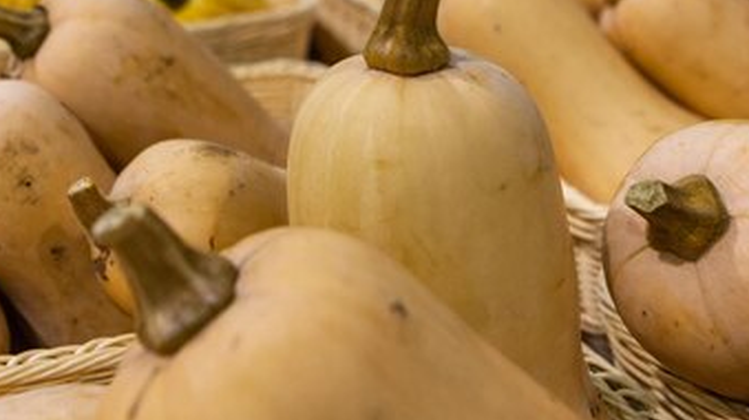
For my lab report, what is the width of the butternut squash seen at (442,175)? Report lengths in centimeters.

11 centimetres

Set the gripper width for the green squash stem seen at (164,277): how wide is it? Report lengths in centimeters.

3 centimetres

